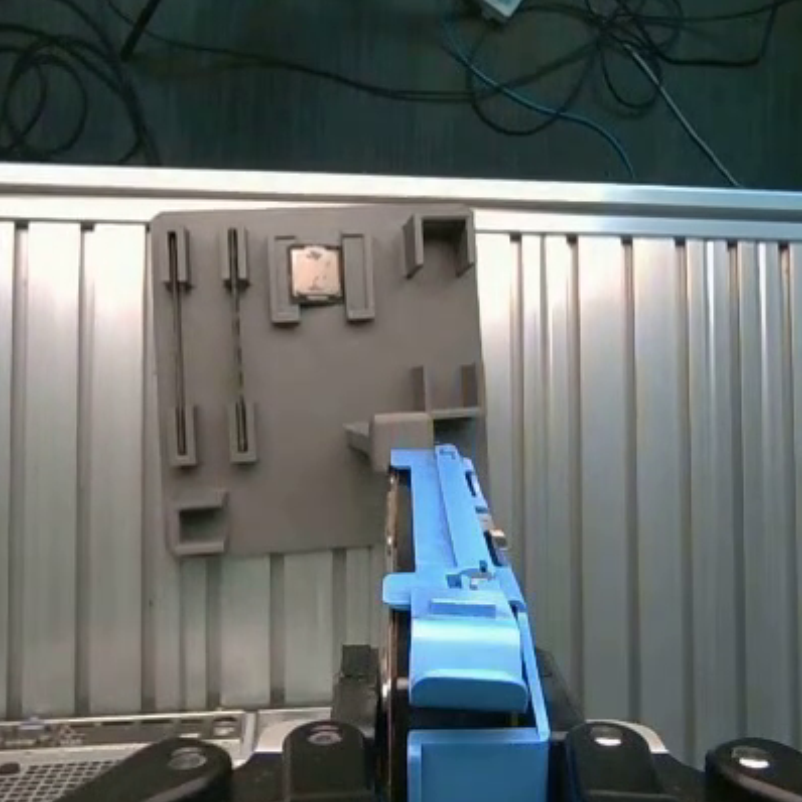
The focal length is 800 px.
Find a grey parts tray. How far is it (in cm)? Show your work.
Position in the image: (319, 327)
Edges: (311, 209), (327, 547)
Span in pixels = sqrt((327 - 311)^2 + (547 - 209)^2) = 338 px
Physical span: about 21.6 cm
Distance from the camera = focal length * physical span / span in pixels = 800 * 21.6 / 338 = 51.1 cm
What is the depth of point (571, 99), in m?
1.464
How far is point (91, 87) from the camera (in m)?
1.333
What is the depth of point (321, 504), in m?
0.506
